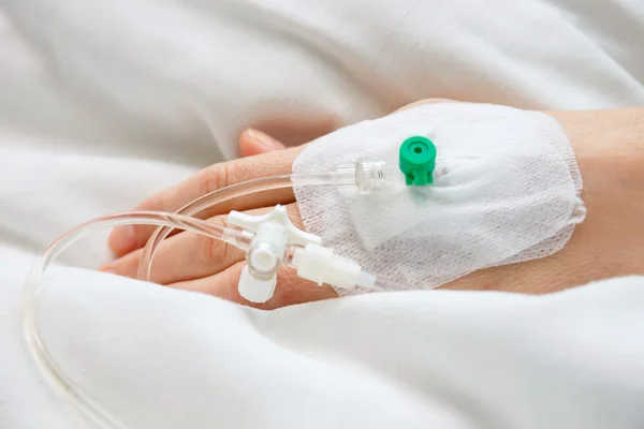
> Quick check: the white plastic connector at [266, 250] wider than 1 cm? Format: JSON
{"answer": true}
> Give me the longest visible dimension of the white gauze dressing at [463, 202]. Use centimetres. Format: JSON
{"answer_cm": 9.0}
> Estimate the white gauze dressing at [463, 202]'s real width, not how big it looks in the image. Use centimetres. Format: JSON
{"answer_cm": 5.5}
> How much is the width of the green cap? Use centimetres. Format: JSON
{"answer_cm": 1.1}
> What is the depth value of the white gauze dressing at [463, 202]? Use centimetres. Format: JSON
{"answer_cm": 28.7}
